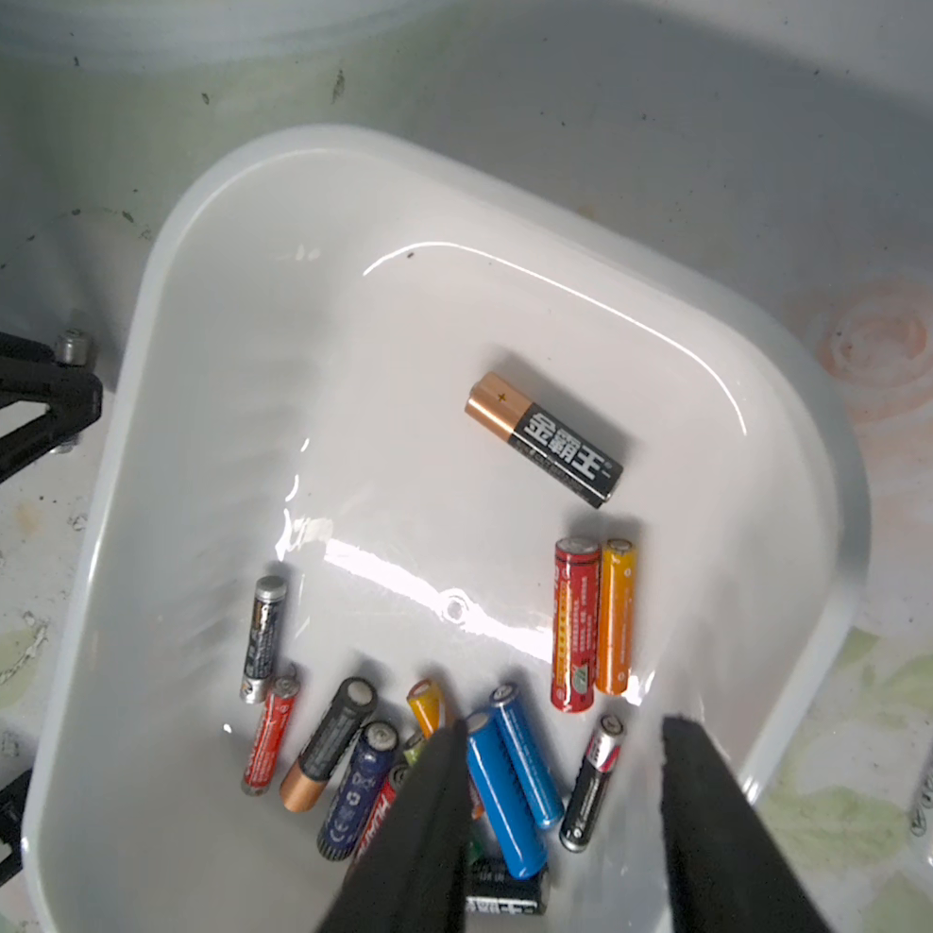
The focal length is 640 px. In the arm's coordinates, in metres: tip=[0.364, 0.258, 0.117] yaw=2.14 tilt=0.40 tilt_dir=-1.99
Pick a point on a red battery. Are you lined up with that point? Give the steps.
Red battery: at (575, 552)
Spot straight below the gripper: (626, 511)
Offset right in the image ≈ -0.014 m
Offset up in the image ≈ -0.010 m
Image right, in the arm's axes = (cos(yaw), sin(yaw)) = (cos(2.14), sin(2.14)) = (-0.539, 0.842)
Image up, in the arm's axes = (-sin(yaw), cos(yaw)) = (-0.842, -0.539)
Move = offset right * image right + offset up * image up = -0.014 * (-0.539, 0.842) + (-0.010) * (-0.842, -0.539) = (0.016, -0.006) m
Goal = tip + move = (0.364, 0.258) + (0.016, -0.006) = (0.380, 0.252) m
Length of the move = sqrt(0.016^2 + (-0.006)^2) = 0.017 m
Lined up (within 0.02 m)? 0.017 < 0.02, so yes
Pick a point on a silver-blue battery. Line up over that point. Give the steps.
Silver-blue battery: at (506, 699)
Spot straight below the gripper: (626, 511)
Offset right in the image ≈ -0.037 m
Offset up in the image ≈ -0.060 m
Image right, in the arm's axes = (cos(yaw), sin(yaw)) = (cos(2.14), sin(2.14)) = (-0.539, 0.842)
Image up, in the arm's axes = (-sin(yaw), cos(yaw)) = (-0.842, -0.539)
Move = offset right * image right + offset up * image up = -0.037 * (-0.539, 0.842) + (-0.060) * (-0.842, -0.539) = (0.070, 0.001) m
Goal = tip + move = (0.364, 0.258) + (0.070, 0.001) = (0.434, 0.259) m
Length of the move = sqrt(0.070^2 + 0.001^2) = 0.070 m
Lined up before the move (within 0.02 m)? 0.070 >= 0.02, so no
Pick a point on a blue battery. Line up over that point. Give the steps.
Blue battery: at (487, 761)
Spot straight below the gripper: (626, 511)
Offset right in the image ≈ -0.042 m
Offset up in the image ≈ -0.079 m
Image right, in the arm's axes = (cos(yaw), sin(yaw)) = (cos(2.14), sin(2.14)) = (-0.539, 0.842)
Image up, in the arm's axes = (-sin(yaw), cos(yaw)) = (-0.842, -0.539)
Move = offset right * image right + offset up * image up = -0.042 * (-0.539, 0.842) + (-0.079) * (-0.842, -0.539) = (0.089, 0.007) m
Goal = tip + move = (0.364, 0.258) + (0.089, 0.007) = (0.453, 0.265) m
Length of the move = sqrt(0.089^2 + 0.007^2) = 0.089 m
Lined up before the move (within 0.02 m)? 0.089 >= 0.02, so no
